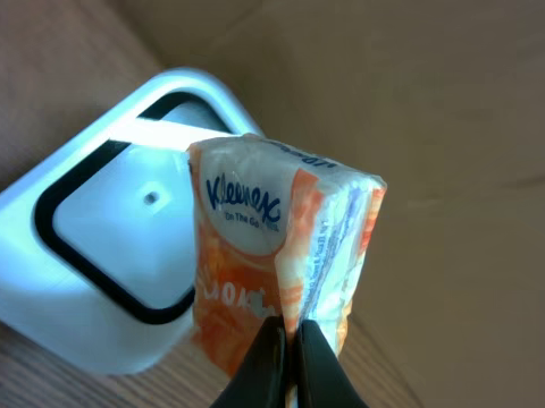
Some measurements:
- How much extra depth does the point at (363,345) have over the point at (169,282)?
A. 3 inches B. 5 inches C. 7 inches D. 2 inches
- C. 7 inches
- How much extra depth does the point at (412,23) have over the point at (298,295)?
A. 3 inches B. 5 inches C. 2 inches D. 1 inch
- A. 3 inches
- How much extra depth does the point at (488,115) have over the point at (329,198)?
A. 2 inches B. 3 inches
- B. 3 inches
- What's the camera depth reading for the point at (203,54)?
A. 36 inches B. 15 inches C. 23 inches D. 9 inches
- D. 9 inches
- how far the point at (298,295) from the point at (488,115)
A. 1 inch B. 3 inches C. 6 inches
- C. 6 inches
